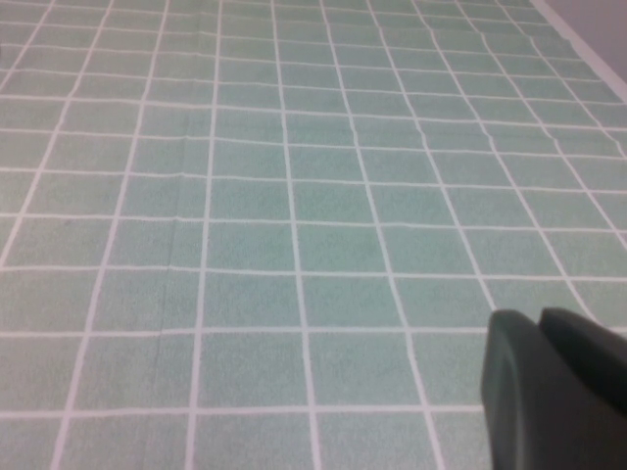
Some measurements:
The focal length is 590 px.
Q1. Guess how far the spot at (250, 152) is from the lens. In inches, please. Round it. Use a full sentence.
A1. Seen from the camera, the spot at (250, 152) lies at a depth of 15 in.

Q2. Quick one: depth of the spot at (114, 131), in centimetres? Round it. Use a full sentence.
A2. Seen from the camera, the spot at (114, 131) lies at a depth of 38 cm.

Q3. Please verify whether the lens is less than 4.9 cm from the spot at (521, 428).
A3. no

